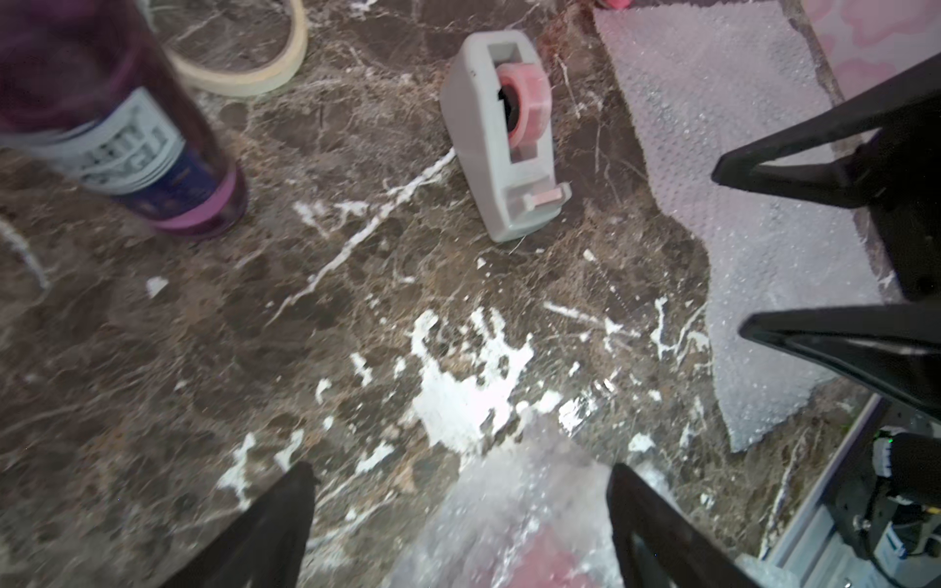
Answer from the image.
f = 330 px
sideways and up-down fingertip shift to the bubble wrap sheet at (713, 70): 26 cm to the right, 13 cm up.
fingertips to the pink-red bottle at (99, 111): 10 cm to the left, 9 cm up, 4 cm forward.
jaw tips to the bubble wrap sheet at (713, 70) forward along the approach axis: 34 cm.
